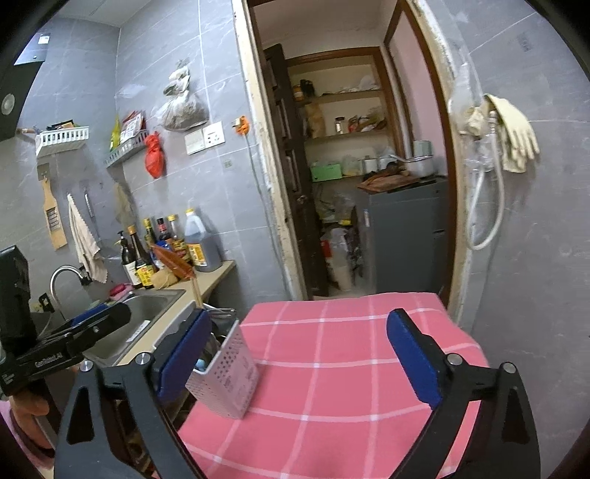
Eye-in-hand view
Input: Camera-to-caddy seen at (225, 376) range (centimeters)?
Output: 26.4
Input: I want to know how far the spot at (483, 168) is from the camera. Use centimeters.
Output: 48.6
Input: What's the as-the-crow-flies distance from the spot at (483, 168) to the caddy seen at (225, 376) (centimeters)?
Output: 82.3
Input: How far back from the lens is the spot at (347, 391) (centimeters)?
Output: 29.9
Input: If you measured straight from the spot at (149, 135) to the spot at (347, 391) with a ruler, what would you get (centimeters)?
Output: 106.6
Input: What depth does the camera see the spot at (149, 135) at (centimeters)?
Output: 71.1
